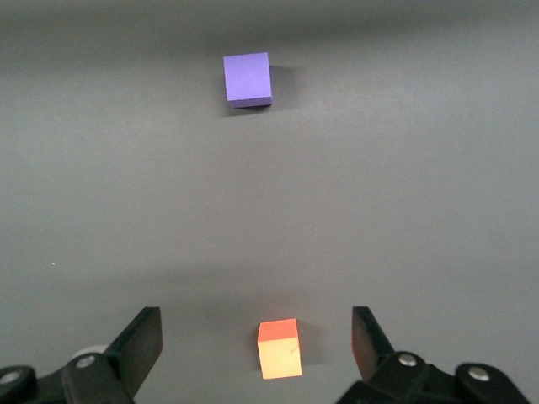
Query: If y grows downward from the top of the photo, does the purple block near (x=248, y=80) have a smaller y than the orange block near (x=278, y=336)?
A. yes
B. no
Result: A. yes
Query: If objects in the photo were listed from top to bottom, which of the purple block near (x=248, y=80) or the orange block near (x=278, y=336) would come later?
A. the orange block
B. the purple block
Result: A. the orange block
